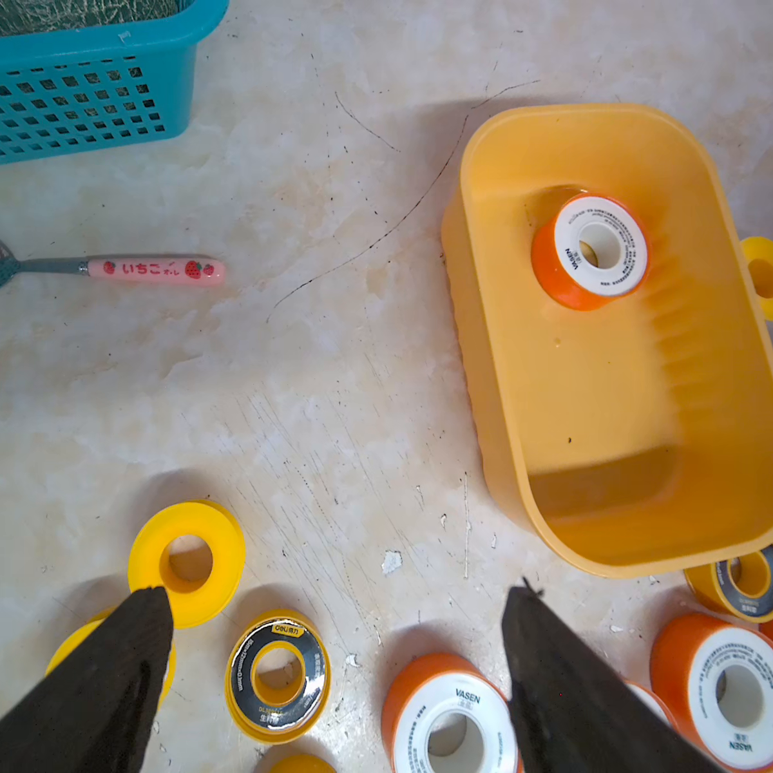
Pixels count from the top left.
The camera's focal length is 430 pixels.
> What is the vertical displacement of the orange spool seen at 723,677 from the gripper axis in the end effector's frame? I need it in cm.
16.9 cm down
> If we only count the gripper's forward direction, how far is the orange spool seen at 723,677 from the fingertips? I need it in cm.
about 8.4 cm
> Is the orange spool seen at 723,677 left or right of the gripper, and by how much? I need it in cm.
22.7 cm to the right
> how far is the plain yellow spool seen at 199,600 away from the gripper tips
I need it in cm.
about 15.0 cm
